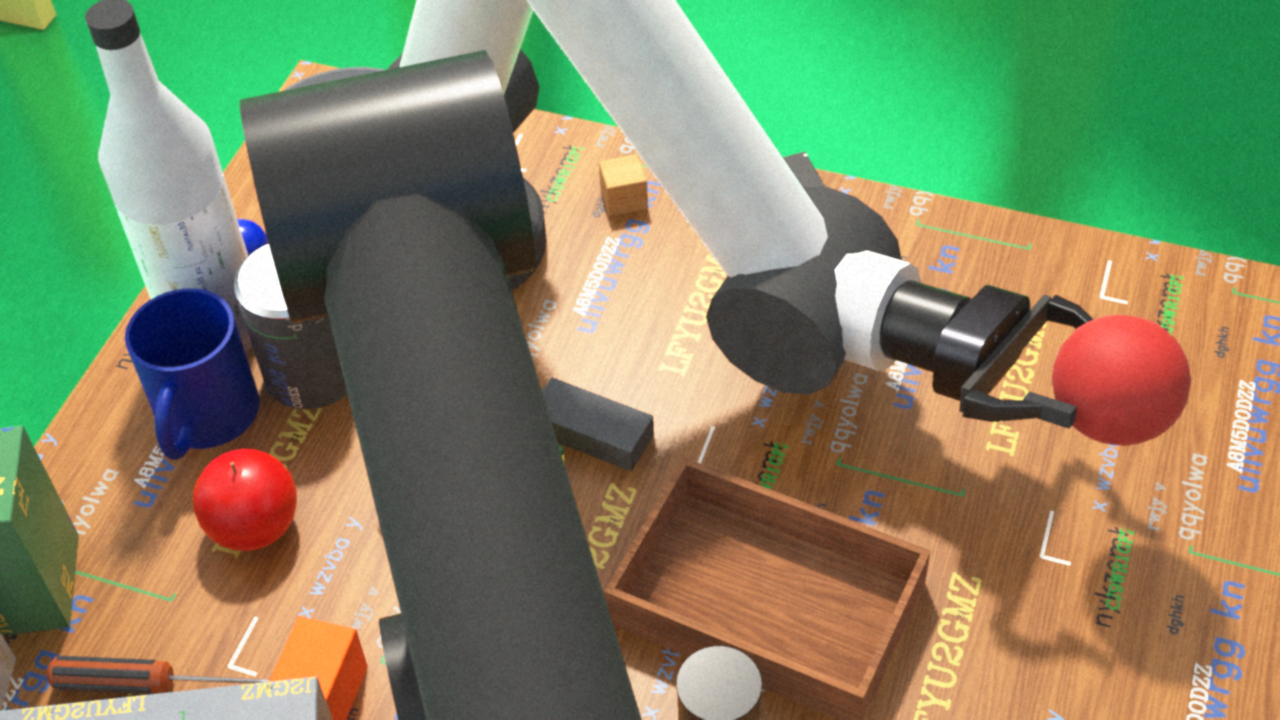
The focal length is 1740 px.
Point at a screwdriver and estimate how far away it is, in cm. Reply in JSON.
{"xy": [121, 675], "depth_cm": 110.8}
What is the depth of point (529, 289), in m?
1.334
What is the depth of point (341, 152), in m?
0.685
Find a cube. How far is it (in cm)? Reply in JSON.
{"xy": [623, 185], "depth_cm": 135.7}
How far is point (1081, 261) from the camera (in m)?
1.333
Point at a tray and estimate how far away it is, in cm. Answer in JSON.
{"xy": [769, 587], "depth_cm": 115.4}
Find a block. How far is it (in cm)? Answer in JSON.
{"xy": [598, 424], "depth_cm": 122.0}
